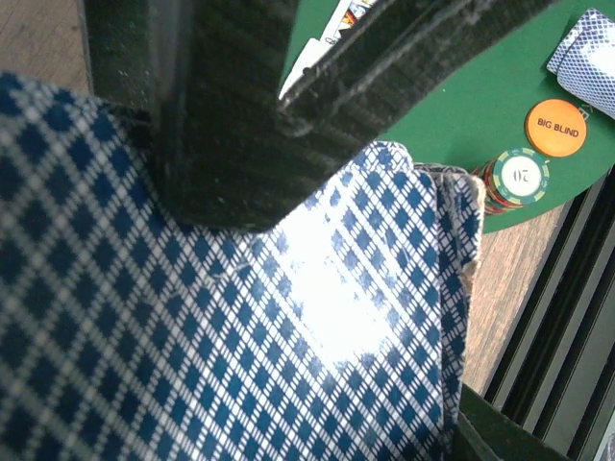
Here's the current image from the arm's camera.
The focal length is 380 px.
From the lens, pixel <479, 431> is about 6 centimetres away.
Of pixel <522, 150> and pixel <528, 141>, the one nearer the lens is pixel <522, 150>.
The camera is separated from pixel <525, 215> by 30 centimetres.
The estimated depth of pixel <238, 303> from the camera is 5 centimetres.
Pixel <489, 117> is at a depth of 31 centimetres.
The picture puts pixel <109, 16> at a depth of 6 centimetres.
